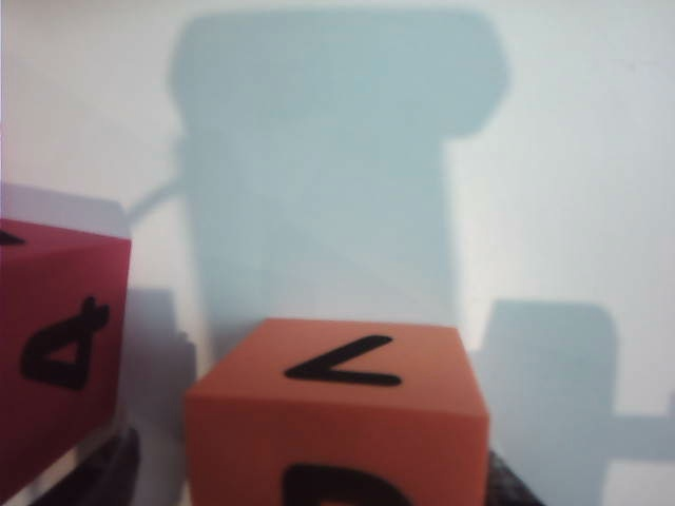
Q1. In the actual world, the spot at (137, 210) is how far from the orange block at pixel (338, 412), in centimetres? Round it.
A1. approx 9 centimetres

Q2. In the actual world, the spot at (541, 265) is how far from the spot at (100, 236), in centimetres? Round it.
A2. approx 12 centimetres

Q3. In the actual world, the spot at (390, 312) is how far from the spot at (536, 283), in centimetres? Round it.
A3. approx 4 centimetres

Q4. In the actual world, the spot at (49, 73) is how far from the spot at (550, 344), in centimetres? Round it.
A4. approx 15 centimetres

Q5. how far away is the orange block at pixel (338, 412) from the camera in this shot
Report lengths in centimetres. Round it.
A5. It's 7 centimetres away.

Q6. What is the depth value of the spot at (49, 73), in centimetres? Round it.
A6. Estimated at 13 centimetres.

